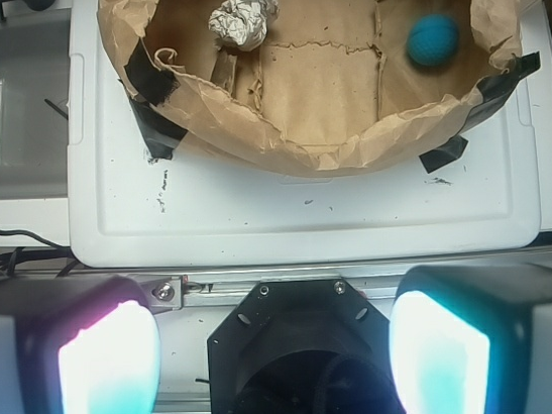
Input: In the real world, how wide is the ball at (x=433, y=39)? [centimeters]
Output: 4.1
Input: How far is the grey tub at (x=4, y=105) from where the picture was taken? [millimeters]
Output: 326
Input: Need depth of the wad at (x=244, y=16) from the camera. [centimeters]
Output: 24.7
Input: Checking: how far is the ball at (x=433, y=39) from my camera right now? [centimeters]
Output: 26.3
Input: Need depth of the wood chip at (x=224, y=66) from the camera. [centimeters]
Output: 27.5
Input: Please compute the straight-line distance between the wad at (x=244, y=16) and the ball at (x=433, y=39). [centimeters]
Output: 15.4
